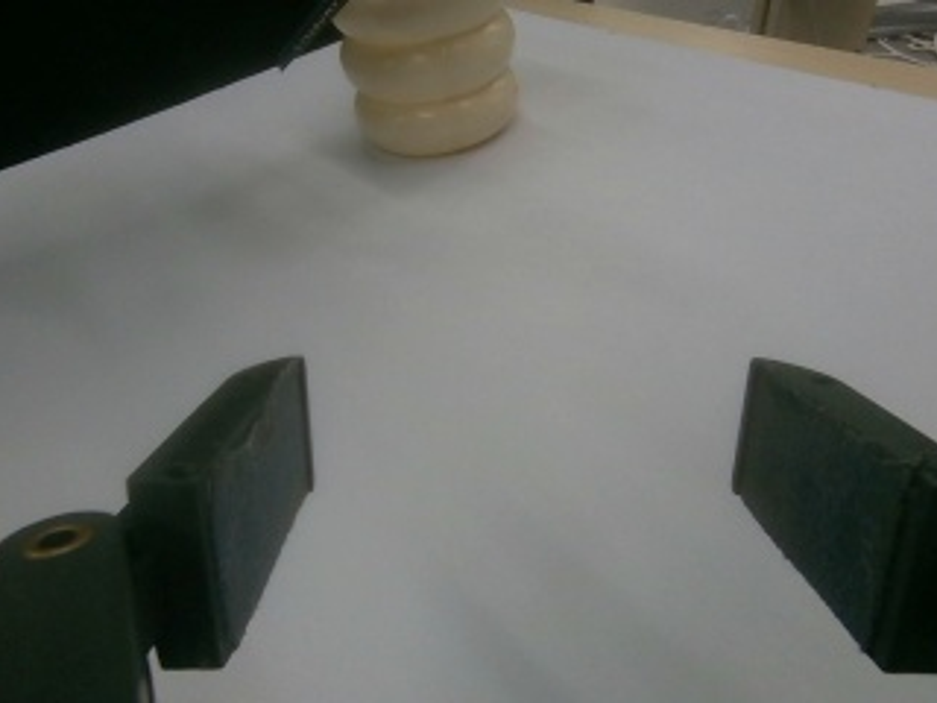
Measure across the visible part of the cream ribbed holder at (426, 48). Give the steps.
Real size: about 9.5 cm
Opposite edges: (349, 77), (513, 77)
Apparent size = 513 - 349 = 164 px
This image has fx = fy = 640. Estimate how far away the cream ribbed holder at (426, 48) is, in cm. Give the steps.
Depth = focal length * real size / apparent size = 640 * 9.5 / 164 = 37.1 cm
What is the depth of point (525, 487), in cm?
21.2
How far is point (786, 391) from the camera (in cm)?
8.7
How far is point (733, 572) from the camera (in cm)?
18.3
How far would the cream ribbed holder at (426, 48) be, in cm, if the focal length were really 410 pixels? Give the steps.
Depth = focal length * real size / apparent size = 410 * 9.5 / 164 = 23.8 cm
